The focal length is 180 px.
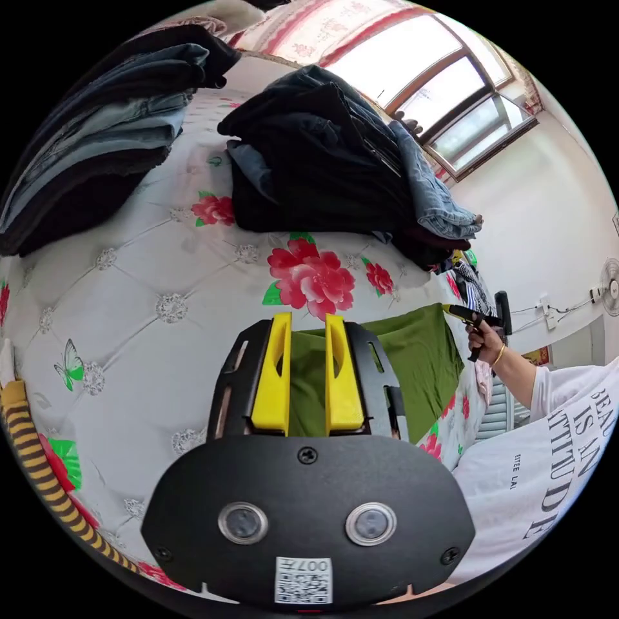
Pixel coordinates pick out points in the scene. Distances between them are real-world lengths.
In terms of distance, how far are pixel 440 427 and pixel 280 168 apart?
610 mm

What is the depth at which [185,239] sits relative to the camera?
20.4 cm

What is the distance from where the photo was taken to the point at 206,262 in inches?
8.27

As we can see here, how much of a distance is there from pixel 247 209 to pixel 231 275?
0.109 metres

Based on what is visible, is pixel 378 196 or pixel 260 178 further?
pixel 378 196

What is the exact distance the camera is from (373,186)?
26.8 cm

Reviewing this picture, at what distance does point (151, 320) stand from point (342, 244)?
14.01 inches

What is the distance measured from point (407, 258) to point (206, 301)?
0.566 m

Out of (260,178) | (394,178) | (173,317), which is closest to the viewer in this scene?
(173,317)

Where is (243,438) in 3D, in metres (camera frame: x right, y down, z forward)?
(-0.023, 0.040, 0.049)

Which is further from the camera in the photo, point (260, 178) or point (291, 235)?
point (291, 235)

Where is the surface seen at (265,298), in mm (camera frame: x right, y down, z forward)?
(-62, -23, 234)

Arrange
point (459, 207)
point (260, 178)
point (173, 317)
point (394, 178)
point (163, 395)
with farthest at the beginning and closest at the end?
1. point (459, 207)
2. point (394, 178)
3. point (260, 178)
4. point (173, 317)
5. point (163, 395)

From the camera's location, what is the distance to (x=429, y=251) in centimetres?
46.6

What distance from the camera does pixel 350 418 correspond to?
0.063 m

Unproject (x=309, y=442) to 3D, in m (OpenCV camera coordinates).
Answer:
(-0.001, 0.041, 0.050)

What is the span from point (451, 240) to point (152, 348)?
726 millimetres

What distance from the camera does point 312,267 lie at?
29.6 cm

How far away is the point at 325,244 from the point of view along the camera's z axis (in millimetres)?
337

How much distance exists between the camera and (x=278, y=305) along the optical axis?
9.45 inches

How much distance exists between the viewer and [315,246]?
0.320m

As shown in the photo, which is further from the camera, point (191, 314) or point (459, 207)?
point (459, 207)

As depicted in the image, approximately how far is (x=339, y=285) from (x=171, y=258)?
26.2cm
